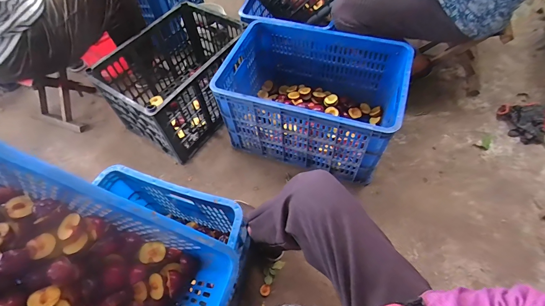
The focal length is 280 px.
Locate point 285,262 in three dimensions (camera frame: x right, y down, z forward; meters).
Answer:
(0.039, 0.326, 0.825)

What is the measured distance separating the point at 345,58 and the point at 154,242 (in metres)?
0.820

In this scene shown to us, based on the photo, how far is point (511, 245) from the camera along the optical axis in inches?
31.47

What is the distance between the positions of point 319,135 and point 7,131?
1364mm

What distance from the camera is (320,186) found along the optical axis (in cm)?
47.2

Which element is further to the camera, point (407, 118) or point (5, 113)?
point (5, 113)

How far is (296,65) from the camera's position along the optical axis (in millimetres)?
1094

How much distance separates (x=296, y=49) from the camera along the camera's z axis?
101.0 centimetres

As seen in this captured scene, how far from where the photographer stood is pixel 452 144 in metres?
1.010

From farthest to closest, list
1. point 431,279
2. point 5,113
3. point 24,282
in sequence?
point 5,113
point 431,279
point 24,282

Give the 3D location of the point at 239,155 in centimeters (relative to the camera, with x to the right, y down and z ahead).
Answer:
(-12.8, 1.1, 108.7)

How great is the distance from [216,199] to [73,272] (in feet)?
0.948

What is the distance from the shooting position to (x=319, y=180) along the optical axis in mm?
478

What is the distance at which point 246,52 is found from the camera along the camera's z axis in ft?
3.230

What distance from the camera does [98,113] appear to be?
124.5cm

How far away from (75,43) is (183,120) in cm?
45.7

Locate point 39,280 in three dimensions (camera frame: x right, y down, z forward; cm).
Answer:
(-42.0, 22.9, 50.0)

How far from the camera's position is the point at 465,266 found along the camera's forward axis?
78.1cm

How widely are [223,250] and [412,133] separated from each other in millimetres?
841

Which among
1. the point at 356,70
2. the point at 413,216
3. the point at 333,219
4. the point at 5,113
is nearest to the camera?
the point at 333,219

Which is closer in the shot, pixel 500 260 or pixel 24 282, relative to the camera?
pixel 24 282

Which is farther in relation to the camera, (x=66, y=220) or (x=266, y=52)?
(x=266, y=52)

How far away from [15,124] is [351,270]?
149.6 cm
